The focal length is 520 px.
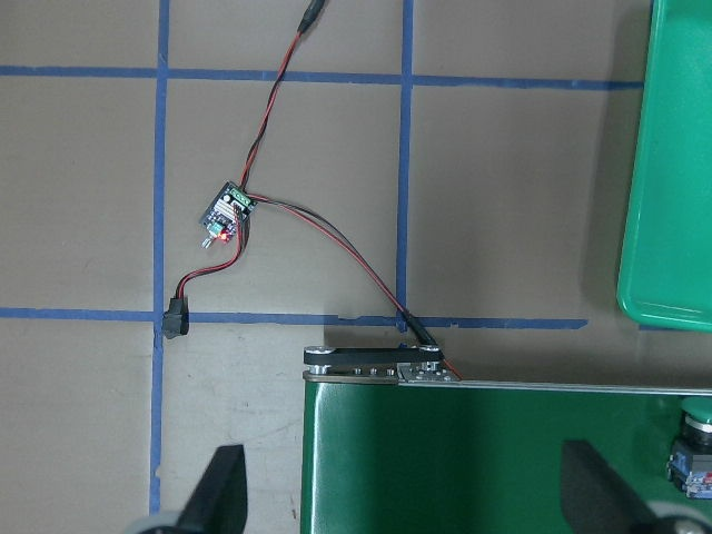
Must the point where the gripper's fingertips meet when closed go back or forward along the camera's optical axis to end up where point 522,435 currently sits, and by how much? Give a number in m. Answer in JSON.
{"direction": "forward", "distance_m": 0.278}

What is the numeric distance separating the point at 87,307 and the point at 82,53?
0.814 ft

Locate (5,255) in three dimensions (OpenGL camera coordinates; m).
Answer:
(-0.347, 0.013, -0.504)

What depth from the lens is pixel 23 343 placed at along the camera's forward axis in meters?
0.506

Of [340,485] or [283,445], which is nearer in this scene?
[340,485]

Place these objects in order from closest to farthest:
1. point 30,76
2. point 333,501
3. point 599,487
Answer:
point 599,487, point 333,501, point 30,76

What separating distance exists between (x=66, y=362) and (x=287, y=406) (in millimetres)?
222

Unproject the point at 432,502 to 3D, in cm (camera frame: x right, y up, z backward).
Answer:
(6.2, -19.8, -43.6)

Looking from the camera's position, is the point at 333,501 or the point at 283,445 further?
the point at 283,445

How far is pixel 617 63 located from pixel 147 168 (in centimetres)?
47.5

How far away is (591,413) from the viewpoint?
44.0 centimetres

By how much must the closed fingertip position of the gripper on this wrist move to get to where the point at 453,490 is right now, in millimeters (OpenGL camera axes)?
(67, -130, -277)

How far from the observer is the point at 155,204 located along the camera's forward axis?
0.505 meters

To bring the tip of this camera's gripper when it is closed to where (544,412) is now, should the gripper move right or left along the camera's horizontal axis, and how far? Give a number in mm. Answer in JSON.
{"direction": "right", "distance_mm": 145}

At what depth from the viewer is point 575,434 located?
1.443 feet

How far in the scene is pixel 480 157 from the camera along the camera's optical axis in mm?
509

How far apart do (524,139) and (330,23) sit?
0.221 meters

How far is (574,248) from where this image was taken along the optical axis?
20.13 inches

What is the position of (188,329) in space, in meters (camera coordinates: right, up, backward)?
(-0.167, -0.060, -0.507)

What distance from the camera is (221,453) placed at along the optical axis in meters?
0.140

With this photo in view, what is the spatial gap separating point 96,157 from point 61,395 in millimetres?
237

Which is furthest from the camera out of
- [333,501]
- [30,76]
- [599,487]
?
[30,76]

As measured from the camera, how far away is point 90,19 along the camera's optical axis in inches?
19.75

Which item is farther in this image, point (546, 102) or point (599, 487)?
point (546, 102)

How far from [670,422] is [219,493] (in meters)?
0.449

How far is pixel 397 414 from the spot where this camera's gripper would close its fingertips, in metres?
0.284

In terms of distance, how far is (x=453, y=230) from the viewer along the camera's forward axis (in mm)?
510
